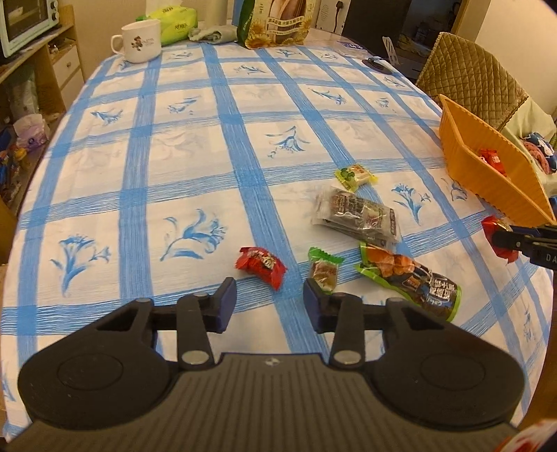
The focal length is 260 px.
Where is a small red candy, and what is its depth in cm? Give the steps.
Position in the image: (261, 265)
Opposite edges: (255, 276), (269, 251)
Size in pixels = √((269 − 255)² + (276 − 251)²) = 29 px
Physical size ≈ 2.1 cm
Distance from the camera = focal length × physical size / size in pixels = 260 × 2.1 / 29 = 18.8 cm
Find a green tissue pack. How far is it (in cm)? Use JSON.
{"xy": [174, 21], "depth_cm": 44.6}
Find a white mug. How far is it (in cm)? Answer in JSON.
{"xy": [141, 39], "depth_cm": 36.5}
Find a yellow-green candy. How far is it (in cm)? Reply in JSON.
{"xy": [355, 175], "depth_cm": 26.7}
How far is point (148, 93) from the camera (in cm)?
33.7
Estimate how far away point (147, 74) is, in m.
0.376
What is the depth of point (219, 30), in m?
0.463
